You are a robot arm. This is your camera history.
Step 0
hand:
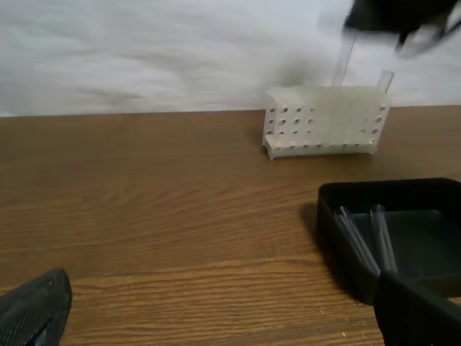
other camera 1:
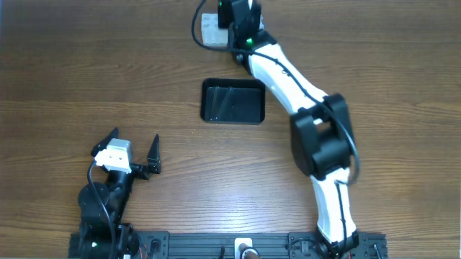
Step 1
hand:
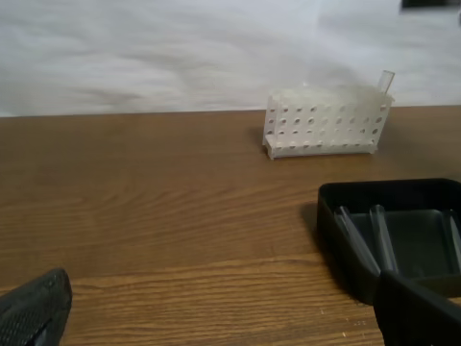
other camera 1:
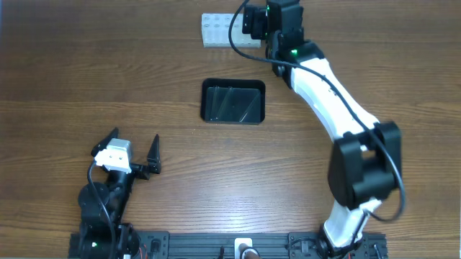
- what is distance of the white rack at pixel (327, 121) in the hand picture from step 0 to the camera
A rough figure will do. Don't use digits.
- forty-seven centimetres
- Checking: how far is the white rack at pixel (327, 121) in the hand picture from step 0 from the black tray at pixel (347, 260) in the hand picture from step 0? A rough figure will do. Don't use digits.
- twenty-four centimetres
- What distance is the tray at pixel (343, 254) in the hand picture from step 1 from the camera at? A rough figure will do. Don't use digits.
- thirty centimetres
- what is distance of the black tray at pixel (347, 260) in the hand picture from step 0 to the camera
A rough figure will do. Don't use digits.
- twenty-nine centimetres
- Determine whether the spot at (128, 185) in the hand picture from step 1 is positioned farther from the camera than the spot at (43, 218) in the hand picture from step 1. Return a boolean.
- true
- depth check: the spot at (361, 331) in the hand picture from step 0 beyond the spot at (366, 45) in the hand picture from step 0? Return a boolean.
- false
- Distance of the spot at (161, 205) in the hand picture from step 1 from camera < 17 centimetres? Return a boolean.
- false
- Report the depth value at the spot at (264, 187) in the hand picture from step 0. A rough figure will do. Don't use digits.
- forty-two centimetres
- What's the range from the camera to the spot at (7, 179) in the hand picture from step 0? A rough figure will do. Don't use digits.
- forty centimetres
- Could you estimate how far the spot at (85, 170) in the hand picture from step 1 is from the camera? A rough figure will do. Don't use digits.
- forty-three centimetres
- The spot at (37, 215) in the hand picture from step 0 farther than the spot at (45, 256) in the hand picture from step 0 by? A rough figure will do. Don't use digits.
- five centimetres
